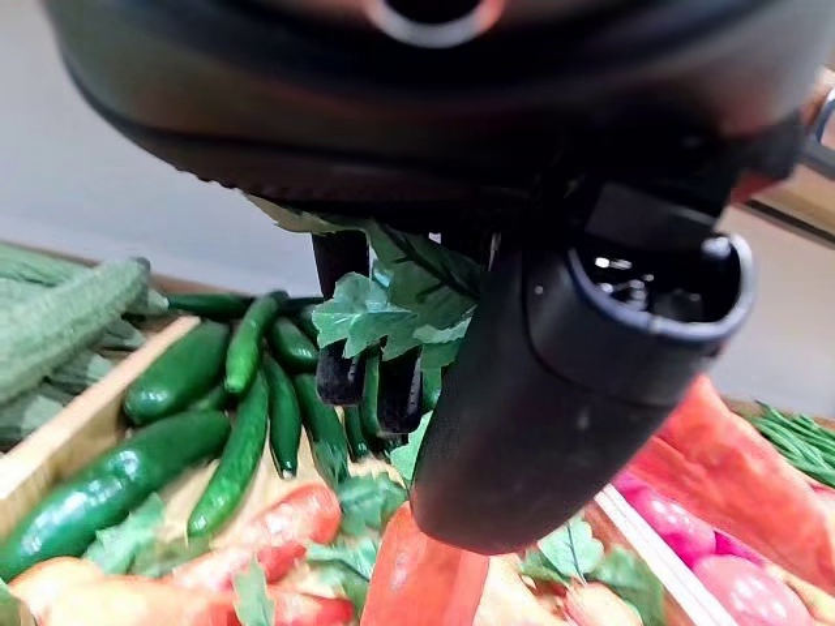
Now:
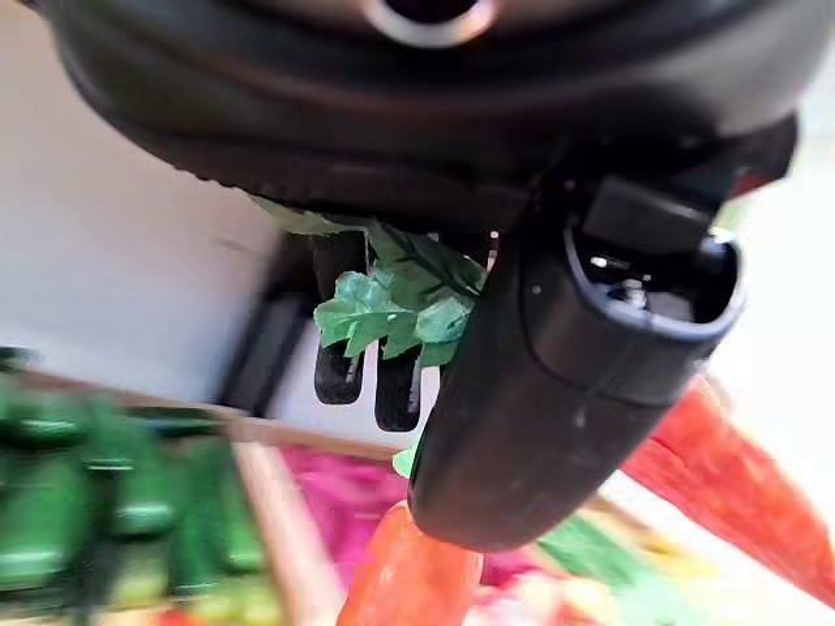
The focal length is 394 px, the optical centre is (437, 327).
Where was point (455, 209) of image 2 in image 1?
on the gripper
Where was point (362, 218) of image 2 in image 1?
on the gripper
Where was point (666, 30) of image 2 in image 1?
on the gripper
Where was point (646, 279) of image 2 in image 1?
on the gripper
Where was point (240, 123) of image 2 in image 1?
on the gripper
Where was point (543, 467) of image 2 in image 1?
on the gripper
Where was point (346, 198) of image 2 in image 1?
on the gripper
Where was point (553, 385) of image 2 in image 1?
on the gripper
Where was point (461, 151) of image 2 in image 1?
on the gripper
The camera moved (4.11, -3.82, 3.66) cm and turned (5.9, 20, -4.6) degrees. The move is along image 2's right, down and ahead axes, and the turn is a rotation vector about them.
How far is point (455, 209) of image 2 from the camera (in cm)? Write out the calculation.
Same point in image 1: it moves with the camera, so can't triangulate
Depth ≈ 6.4 cm
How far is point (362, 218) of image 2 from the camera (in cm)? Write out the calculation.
Same point in image 1: it moves with the camera, so can't triangulate
Depth ≈ 8.5 cm
